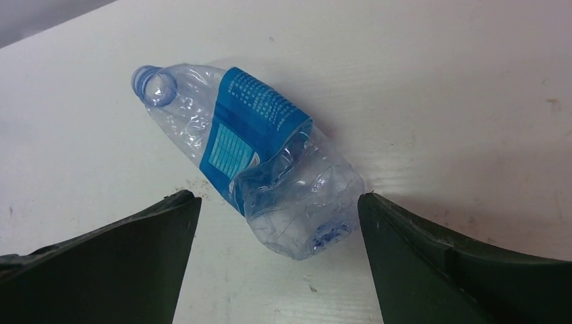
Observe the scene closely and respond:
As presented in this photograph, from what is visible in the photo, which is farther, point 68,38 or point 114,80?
point 68,38

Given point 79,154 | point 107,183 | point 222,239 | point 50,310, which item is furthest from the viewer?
point 79,154

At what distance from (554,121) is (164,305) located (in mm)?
203

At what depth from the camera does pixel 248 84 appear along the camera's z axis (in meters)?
0.177

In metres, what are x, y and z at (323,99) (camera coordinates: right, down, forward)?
(0.027, -0.043, 0.203)

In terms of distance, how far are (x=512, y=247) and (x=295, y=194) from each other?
118 millimetres

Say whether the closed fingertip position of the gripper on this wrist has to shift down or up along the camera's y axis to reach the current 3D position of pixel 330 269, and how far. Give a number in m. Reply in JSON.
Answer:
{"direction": "down", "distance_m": 0.051}

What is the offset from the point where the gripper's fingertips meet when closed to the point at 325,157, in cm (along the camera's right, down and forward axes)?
(2.8, -2.1, 2.4)

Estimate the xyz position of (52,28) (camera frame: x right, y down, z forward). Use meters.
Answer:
(-0.283, -0.163, 0.354)

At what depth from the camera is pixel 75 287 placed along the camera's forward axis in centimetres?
6.2

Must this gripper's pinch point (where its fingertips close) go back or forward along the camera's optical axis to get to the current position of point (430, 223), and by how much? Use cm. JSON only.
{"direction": "back", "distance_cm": 5.0}

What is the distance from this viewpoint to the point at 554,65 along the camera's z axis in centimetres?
15.2

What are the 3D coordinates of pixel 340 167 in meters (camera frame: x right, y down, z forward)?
(0.034, 0.004, 0.176)

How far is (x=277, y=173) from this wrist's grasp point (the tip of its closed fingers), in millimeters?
27

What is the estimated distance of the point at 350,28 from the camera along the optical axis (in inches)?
7.87

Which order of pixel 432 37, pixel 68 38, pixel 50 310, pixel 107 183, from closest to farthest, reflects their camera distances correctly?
1. pixel 50 310
2. pixel 432 37
3. pixel 107 183
4. pixel 68 38

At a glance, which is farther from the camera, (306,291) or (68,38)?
(68,38)

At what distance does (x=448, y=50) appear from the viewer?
0.174 meters

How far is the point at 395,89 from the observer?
18.4 cm

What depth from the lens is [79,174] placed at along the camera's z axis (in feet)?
0.997

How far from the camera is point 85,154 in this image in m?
0.303

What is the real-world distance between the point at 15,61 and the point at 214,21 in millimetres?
323

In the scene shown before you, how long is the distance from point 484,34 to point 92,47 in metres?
0.362

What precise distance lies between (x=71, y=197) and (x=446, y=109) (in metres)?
0.353

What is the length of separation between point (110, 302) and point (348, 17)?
0.206 m

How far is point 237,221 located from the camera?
220mm

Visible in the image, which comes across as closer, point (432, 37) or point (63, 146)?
point (432, 37)
